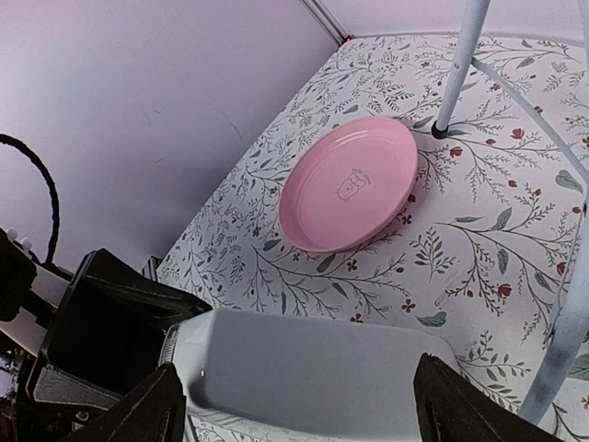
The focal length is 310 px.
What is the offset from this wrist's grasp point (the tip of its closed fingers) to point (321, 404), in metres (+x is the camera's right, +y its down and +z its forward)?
(0.009, 0.021, 0.016)

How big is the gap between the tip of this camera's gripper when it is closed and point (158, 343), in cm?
10.5

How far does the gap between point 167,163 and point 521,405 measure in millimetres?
726

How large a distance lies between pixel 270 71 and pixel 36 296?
26.88 inches

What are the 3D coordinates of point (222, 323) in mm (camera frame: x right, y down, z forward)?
(-27, 38, 108)

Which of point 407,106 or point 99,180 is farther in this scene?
point 99,180

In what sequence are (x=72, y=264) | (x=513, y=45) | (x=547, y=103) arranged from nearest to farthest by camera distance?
(x=547, y=103) → (x=513, y=45) → (x=72, y=264)

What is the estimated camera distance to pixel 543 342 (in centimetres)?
17.0

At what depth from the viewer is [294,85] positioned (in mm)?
725

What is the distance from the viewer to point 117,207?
644mm

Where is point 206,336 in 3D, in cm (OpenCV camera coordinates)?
(-3.1, 4.1, 10.2)

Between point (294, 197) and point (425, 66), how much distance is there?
0.289 m

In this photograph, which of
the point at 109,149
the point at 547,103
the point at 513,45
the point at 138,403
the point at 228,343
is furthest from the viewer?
the point at 109,149

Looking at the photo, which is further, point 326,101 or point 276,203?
point 326,101

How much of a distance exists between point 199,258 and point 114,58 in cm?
44.8

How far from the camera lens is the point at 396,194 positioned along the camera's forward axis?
0.333 meters

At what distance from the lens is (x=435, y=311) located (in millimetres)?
244

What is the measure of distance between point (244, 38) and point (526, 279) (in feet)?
2.264

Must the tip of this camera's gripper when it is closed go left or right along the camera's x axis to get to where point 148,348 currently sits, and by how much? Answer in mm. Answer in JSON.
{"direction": "left", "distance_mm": 86}

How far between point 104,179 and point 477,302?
706mm

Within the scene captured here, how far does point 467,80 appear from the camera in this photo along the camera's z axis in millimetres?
347

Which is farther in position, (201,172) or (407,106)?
(201,172)

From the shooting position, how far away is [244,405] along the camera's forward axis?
0.094 metres

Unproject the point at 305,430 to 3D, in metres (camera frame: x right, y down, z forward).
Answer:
(0.004, 0.080, 0.101)

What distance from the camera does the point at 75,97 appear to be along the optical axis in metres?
0.502

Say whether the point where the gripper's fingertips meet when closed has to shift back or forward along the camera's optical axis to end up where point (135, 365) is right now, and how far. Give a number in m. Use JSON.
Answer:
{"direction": "forward", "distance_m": 0.056}

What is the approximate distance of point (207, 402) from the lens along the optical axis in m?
0.090
